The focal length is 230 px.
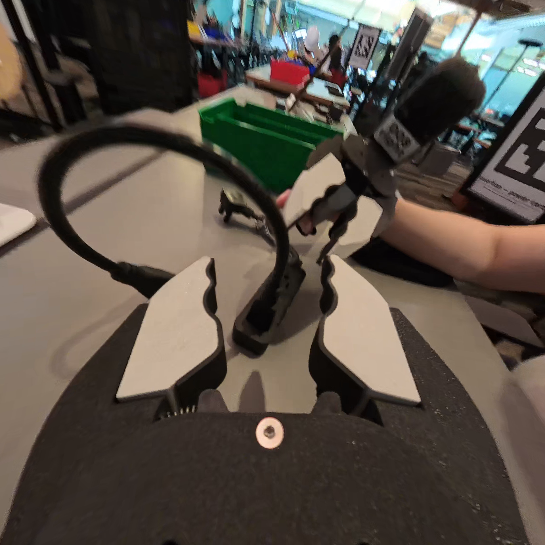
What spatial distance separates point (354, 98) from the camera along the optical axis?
6.546 ft

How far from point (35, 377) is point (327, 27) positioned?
6504mm

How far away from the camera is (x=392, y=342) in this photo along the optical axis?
2.96 inches

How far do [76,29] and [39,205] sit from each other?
9.331 ft

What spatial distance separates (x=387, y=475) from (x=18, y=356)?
0.26m

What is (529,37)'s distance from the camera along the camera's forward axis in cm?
405.6

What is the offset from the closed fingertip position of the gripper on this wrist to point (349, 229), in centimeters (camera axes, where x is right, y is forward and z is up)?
(6.5, 4.6, 2.7)

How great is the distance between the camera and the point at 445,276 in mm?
368

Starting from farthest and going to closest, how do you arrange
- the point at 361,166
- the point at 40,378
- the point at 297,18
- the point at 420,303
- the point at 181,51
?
the point at 297,18 → the point at 181,51 → the point at 420,303 → the point at 361,166 → the point at 40,378

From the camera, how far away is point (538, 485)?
0.20m

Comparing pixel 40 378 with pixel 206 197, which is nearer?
pixel 40 378

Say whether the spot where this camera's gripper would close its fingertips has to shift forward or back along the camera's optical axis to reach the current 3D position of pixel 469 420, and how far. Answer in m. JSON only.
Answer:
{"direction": "back", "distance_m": 0.088}

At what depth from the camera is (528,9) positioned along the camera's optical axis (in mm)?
3928

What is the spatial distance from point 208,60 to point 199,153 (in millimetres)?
5251

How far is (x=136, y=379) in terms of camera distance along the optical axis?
6.3 centimetres

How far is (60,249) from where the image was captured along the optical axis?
253 millimetres

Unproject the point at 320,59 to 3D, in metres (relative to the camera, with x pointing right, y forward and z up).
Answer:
(0.671, 3.227, 3.010)

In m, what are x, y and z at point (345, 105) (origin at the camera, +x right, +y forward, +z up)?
(0.513, 1.597, 1.165)

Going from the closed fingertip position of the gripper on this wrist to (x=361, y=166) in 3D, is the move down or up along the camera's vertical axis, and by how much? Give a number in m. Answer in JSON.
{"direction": "up", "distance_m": 0.092}

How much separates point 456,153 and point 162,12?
416.9 cm

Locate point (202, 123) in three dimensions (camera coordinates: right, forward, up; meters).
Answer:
(-0.122, 0.401, 0.262)

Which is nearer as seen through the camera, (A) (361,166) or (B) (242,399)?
(B) (242,399)

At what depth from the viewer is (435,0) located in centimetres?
421.8

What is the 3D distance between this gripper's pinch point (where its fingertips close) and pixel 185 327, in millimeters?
76

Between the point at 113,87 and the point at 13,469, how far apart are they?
165.9 centimetres

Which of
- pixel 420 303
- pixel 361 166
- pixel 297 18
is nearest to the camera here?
pixel 361 166
